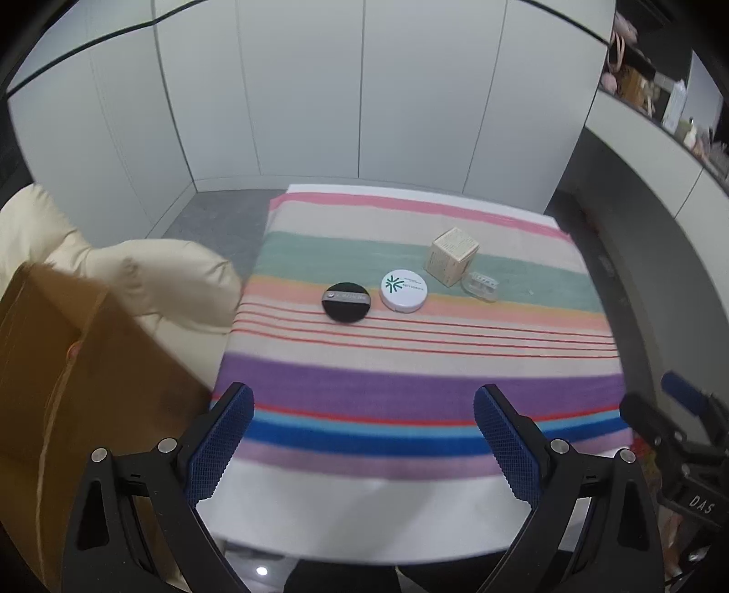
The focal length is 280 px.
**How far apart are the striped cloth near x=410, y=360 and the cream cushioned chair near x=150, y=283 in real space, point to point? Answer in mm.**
I'd say 355 mm.

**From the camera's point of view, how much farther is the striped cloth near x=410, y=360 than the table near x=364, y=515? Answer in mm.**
Depth difference is 88 mm.

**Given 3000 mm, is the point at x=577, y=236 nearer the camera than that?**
yes

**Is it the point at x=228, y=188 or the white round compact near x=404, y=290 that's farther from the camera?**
The point at x=228, y=188 sits farther back.

